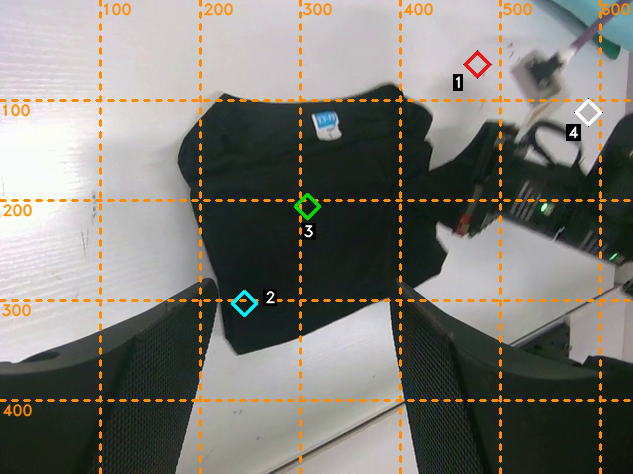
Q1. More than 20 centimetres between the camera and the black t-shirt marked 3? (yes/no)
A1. Yes.

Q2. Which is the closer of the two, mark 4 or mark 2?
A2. Mark 2.

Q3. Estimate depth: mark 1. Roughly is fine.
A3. About 45 centimetres.

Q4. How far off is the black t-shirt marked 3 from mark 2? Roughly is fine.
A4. About 11 centimetres.

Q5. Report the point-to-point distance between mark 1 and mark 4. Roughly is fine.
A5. About 26 centimetres.

